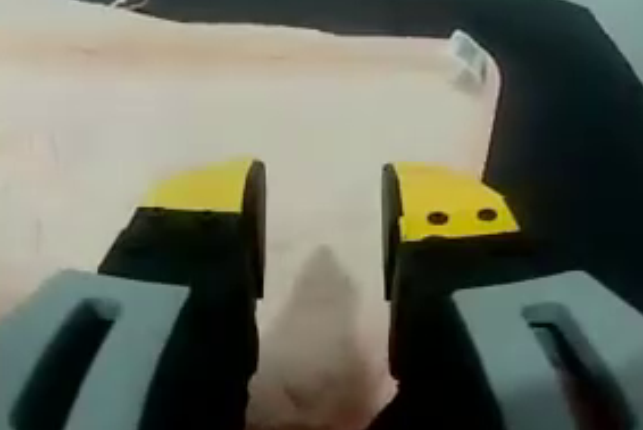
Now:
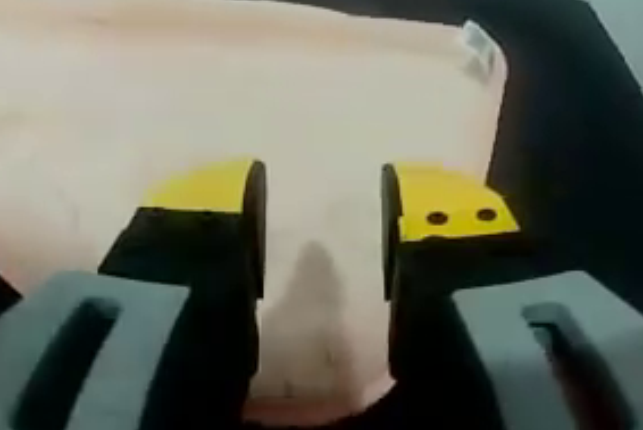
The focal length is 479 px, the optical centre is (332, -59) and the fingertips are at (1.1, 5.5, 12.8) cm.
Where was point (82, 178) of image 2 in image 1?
[67, 206]
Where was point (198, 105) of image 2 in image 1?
[180, 130]
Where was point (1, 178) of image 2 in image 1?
out of view
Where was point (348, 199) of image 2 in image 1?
[342, 212]
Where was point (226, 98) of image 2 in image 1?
[208, 123]
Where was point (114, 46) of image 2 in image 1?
[99, 76]
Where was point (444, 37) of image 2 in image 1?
[433, 51]
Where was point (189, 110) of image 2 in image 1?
[171, 135]
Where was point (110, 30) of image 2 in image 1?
[98, 61]
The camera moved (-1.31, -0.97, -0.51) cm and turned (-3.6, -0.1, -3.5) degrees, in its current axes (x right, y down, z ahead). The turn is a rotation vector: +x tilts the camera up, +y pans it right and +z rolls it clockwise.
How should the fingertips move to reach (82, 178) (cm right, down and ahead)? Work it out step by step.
Same point in image 1: (67, 206)
Lens distortion: too large to triangulate
Estimated depth ≈ 17.6 cm
Right of the camera ≈ -11.3 cm
Down from the camera ≈ 10.7 cm
Offset = (right, down, depth) − fingertips = (-11.3, 10.7, 17.6) − (1.1, 5.5, 12.8) = (-12.4, 5.2, 4.8) cm
Is that point where the fingertips would close? no
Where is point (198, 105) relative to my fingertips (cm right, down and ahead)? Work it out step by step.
Same point in image 1: (180, 130)
Lens distortion: too large to triangulate
Estimated depth ≈ 25.6 cm
Right of the camera ≈ -7.7 cm
Down from the camera ≈ 9.4 cm
Offset = (right, down, depth) − fingertips = (-7.7, 9.4, 25.6) − (1.1, 5.5, 12.8) = (-8.8, 3.9, 12.8) cm
Is that point where the fingertips would close? no
